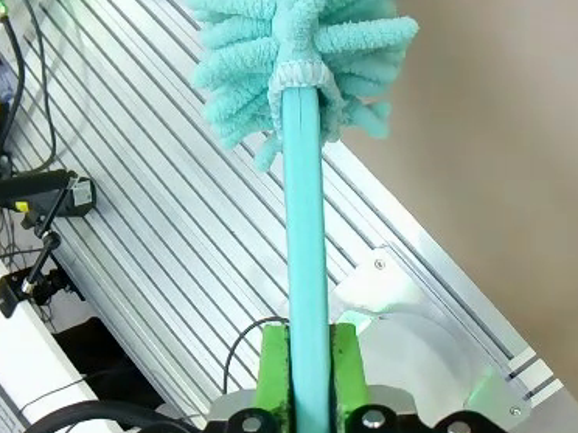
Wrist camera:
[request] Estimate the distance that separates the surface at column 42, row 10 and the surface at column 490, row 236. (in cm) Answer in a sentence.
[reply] I'd say 69.8 cm.
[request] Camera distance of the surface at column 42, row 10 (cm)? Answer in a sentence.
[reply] That's 73.6 cm.
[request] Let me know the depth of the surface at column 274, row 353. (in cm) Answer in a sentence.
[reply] It's 13.0 cm away.
